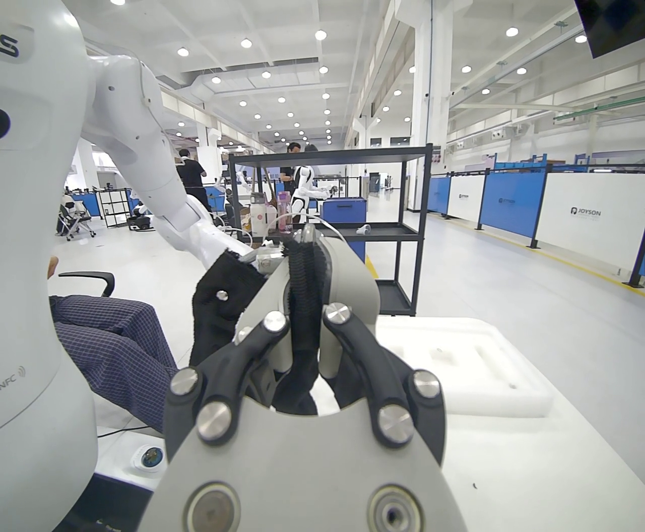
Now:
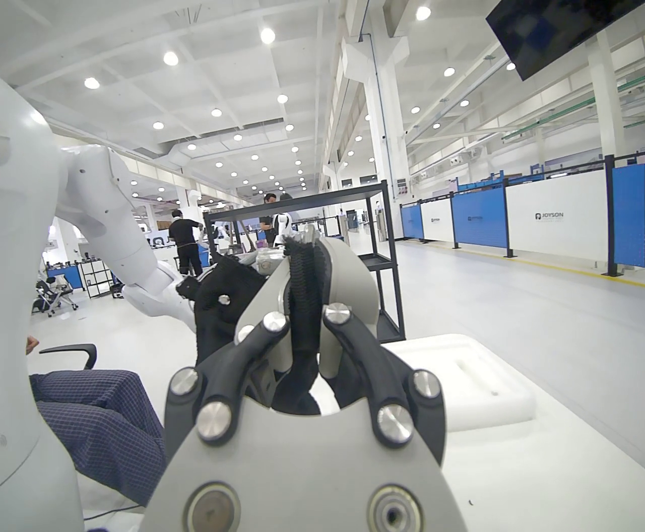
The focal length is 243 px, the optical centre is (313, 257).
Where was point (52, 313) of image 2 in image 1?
[71, 237]
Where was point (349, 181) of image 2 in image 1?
[379, 140]
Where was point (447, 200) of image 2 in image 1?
[481, 177]
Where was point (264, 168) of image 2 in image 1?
[290, 113]
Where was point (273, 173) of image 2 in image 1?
[299, 120]
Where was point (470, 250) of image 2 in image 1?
[492, 234]
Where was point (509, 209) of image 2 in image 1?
[545, 198]
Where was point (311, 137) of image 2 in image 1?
[346, 84]
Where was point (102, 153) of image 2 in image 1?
[133, 68]
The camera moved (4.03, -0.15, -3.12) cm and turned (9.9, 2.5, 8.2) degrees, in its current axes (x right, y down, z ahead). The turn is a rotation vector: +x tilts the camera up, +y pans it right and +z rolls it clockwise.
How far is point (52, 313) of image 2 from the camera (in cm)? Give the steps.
In image 1: (71, 237)
Lens distortion: too large to triangulate
Estimated depth: about 393.9 cm
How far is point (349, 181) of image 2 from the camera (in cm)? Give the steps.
In image 1: (379, 140)
Lens distortion: small
Corrected for the turn = (379, 140) rotated by (-9.9, -2.5, -8.2) degrees = (351, 182)
Disparity in x = 351 - 349 = 2 px, too small to triangulate
Estimated depth: about 572.4 cm
